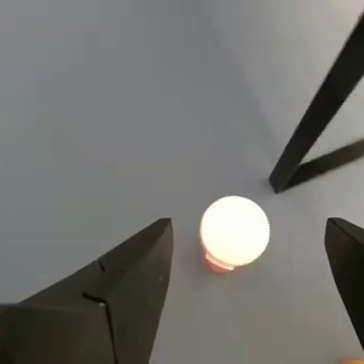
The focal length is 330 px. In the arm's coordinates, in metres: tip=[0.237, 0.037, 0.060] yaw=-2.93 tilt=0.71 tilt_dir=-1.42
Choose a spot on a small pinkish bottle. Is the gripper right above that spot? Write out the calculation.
Small pinkish bottle: at (234, 233)
Going straight down, the gripper lands at: (254, 238)
Gap right in the picture: about -0.007 m
Gap up in the picture: about 0.002 m
Picture right, in the arm's axes = (cos(yaw), sin(yaw)) = (cos(-2.93), sin(-2.93)) = (-0.978, -0.210)
Picture up, in the arm's axes = (-sin(yaw), cos(yaw)) = (0.210, -0.978)
Move = gap right * picture right + gap up * picture up = -0.007 * (-0.978, -0.210) + 0.002 * (0.210, -0.978) = (0.007, 0.000) m
New position = tip + move = (0.237, 0.037) + (0.007, 0.000) = (0.244, 0.037) m
Length of the move = sqrt(0.007^2 + 0.000^2) = 0.007 m
Lined up (within 0.02 m)? 0.007 < 0.02, so yes
